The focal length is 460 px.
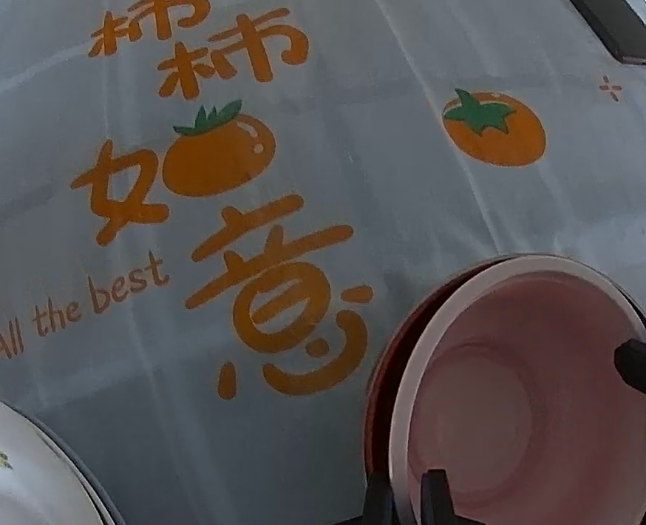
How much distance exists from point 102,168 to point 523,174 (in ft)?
0.722

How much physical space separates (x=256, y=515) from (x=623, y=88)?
354 mm

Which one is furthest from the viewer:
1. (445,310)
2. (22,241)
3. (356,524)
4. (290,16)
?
(290,16)

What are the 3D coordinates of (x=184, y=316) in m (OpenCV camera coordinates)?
(-0.061, 0.021, 0.191)

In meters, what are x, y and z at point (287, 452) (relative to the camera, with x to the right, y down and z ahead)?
(-0.016, 0.077, 0.175)

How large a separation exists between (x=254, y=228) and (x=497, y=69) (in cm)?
17.7

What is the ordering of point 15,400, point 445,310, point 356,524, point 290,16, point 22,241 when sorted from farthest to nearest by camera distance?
point 290,16
point 22,241
point 15,400
point 445,310
point 356,524

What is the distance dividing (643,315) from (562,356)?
37 millimetres

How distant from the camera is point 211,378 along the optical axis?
7.21 inches

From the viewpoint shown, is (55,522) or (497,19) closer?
(55,522)

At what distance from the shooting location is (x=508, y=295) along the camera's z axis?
0.149 metres

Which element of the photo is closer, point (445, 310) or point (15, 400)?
point (445, 310)

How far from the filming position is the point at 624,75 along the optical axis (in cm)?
26.9

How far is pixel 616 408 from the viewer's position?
0.465 ft

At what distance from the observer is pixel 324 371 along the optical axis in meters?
0.186

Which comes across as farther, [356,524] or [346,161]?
[346,161]

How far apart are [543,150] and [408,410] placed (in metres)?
0.190

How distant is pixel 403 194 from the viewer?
21.6 cm

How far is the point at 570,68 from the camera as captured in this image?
0.860 feet

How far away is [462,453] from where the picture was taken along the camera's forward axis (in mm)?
162

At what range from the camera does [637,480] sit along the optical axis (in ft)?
0.413

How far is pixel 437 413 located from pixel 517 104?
188 mm

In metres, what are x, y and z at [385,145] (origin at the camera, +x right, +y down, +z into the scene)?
(0.030, -0.060, 0.225)
